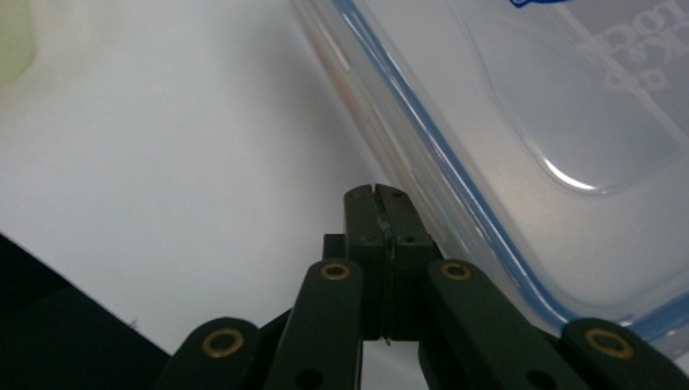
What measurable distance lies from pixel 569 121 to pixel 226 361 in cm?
17.5

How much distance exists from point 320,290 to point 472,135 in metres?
0.12

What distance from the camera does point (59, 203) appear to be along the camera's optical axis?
0.16 meters

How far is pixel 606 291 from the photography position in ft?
0.45

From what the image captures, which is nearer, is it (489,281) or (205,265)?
(489,281)

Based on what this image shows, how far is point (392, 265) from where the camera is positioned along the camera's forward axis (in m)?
0.08

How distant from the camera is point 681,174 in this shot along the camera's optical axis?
0.508ft

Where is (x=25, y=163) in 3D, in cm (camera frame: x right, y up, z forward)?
(-15.1, 1.5, 16.6)

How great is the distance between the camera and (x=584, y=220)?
153mm

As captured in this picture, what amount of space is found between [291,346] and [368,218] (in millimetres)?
45

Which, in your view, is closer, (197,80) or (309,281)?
(309,281)

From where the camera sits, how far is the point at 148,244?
0.495 feet

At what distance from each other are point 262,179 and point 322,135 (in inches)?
1.33

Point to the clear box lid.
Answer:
(569, 104)

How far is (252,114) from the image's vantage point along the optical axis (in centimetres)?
16.8

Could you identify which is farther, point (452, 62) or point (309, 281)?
point (452, 62)

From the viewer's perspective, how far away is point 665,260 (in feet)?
0.47

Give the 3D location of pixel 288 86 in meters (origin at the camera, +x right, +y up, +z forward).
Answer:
(-0.027, 0.052, 0.172)
